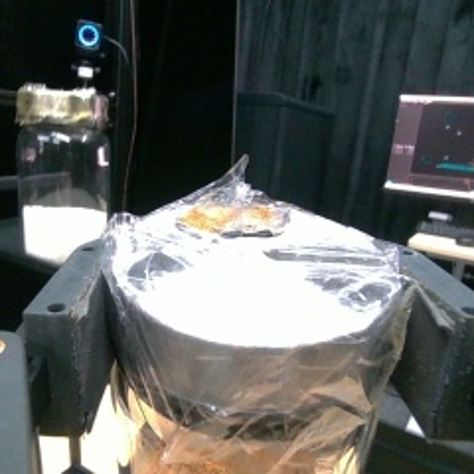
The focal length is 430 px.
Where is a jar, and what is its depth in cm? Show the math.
Location: (64, 174)
Endpoints: (18, 173), (109, 173)
Size in pixels = 109 − 18 = 91 px
Real size ≈ 5.3 cm
Depth = focal length × real size ÷ size in pixels = 430 × 5.3 ÷ 91 = 25.0 cm
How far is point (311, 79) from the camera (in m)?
2.102
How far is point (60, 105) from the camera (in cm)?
24.6
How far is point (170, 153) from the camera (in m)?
1.484
